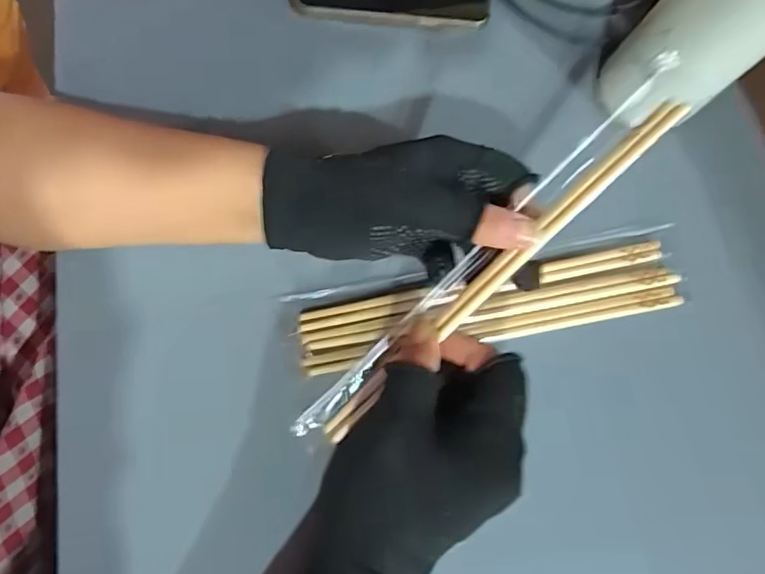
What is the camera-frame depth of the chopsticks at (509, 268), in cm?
26.9
